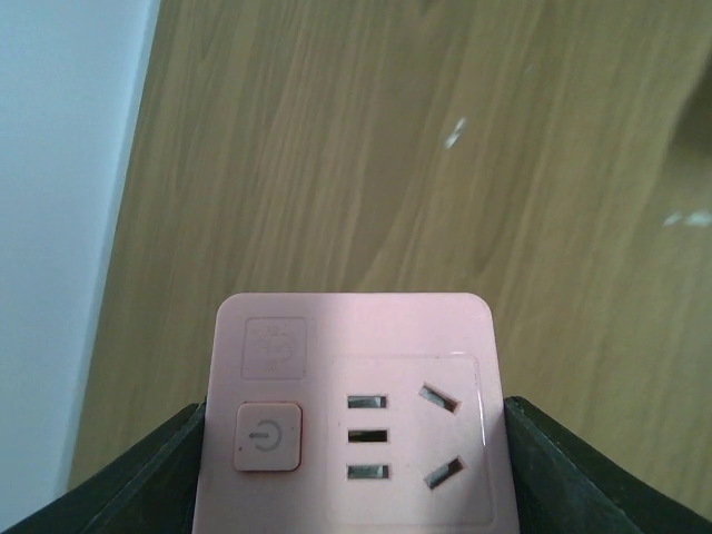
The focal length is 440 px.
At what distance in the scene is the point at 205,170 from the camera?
32.0 centimetres

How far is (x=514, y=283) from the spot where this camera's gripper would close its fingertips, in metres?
0.161

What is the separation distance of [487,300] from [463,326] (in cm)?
15.1

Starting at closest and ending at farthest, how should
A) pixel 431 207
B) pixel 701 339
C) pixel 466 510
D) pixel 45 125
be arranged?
pixel 466 510 → pixel 701 339 → pixel 431 207 → pixel 45 125

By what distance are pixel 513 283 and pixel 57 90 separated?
1.115ft

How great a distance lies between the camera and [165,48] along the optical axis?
1.126 ft

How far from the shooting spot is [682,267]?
7.87 inches

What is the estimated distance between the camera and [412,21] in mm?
259

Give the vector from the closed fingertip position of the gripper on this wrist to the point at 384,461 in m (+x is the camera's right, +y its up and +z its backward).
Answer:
(0.005, -0.002, 0.012)

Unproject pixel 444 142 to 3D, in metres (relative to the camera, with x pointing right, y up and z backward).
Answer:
(0.051, 0.073, -0.248)

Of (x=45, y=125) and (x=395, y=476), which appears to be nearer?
(x=395, y=476)

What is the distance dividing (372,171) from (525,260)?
0.103 m

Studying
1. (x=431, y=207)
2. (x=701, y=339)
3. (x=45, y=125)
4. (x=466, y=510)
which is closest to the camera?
(x=466, y=510)

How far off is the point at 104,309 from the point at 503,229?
317 millimetres

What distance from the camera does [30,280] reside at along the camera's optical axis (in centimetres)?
32.6

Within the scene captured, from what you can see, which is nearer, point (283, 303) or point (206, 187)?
point (283, 303)

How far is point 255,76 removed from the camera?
1.002ft

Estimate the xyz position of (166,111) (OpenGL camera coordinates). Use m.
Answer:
(-0.147, 0.125, -0.339)

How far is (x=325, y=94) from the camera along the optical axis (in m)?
0.281

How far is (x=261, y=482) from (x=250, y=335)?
0.028 m

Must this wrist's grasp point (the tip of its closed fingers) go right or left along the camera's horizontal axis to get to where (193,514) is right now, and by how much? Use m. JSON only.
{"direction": "left", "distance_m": 0.032}

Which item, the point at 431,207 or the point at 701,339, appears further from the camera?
the point at 431,207

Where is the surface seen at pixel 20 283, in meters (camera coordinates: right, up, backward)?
(-0.247, -0.009, -0.320)

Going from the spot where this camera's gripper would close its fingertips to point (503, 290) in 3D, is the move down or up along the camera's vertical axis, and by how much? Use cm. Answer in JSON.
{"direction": "up", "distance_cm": 2.4}

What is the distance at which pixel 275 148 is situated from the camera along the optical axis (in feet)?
0.969

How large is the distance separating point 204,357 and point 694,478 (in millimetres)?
288

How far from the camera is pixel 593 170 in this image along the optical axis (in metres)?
0.217
